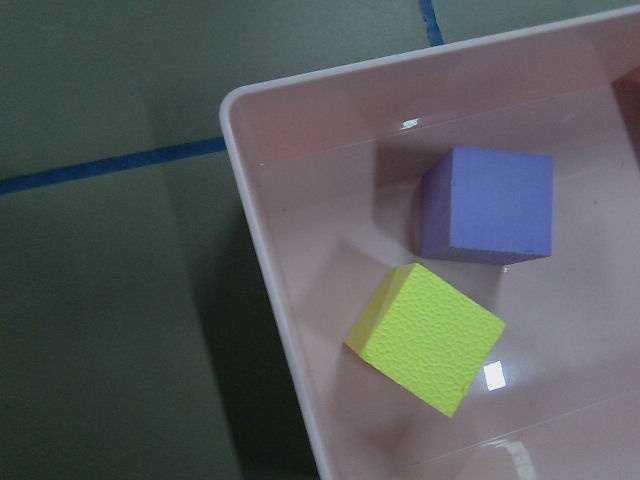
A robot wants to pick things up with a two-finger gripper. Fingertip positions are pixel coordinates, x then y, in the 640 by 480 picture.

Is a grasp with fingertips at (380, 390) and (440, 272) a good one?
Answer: Yes

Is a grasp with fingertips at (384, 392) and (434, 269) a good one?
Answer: Yes

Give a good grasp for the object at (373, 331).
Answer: [[380, 394], [456, 281]]

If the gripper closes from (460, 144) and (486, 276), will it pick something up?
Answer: Yes

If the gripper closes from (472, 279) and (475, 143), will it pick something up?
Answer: Yes

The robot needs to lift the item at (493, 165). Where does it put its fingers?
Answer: [[475, 279], [482, 143]]

